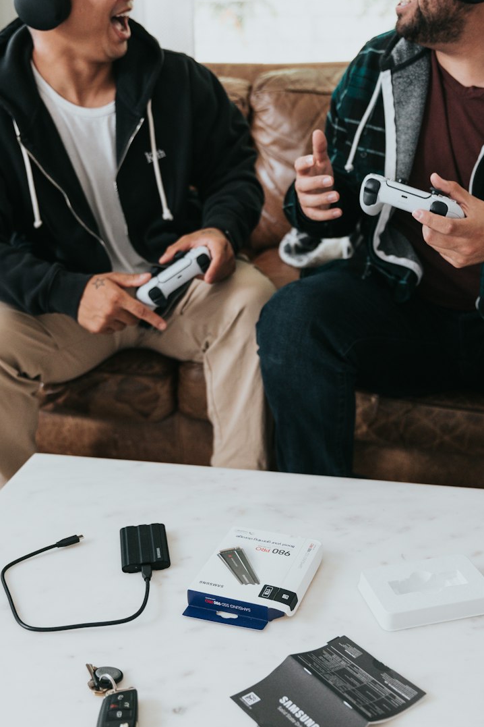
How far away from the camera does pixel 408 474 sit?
5.49ft

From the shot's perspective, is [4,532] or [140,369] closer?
[4,532]

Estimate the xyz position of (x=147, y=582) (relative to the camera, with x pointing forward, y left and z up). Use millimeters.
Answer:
(962, 105, -243)

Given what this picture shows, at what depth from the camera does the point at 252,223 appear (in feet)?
6.05

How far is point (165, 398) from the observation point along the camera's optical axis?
1752mm

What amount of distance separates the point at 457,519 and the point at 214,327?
0.76 metres

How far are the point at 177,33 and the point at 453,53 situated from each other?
136cm

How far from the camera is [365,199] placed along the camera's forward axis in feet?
4.56

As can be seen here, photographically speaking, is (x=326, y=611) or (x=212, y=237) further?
(x=212, y=237)

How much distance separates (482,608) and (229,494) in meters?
0.38

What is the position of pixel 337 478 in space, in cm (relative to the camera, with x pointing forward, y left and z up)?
(119, -13, -16)

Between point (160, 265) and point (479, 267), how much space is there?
64cm

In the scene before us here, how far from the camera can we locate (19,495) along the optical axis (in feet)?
3.85

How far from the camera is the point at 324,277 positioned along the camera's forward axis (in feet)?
5.35

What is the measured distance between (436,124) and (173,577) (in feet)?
3.35

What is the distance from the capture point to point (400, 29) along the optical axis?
4.95 feet

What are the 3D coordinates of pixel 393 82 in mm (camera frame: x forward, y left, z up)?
(1590, -291, 541)

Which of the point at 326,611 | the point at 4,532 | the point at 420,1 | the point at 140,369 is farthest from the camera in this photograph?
the point at 140,369

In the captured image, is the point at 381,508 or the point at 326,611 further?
the point at 381,508

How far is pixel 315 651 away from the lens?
86 cm

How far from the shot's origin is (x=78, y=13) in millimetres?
1668

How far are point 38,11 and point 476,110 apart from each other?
855 millimetres

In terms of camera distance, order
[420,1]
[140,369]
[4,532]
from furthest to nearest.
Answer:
[140,369], [420,1], [4,532]
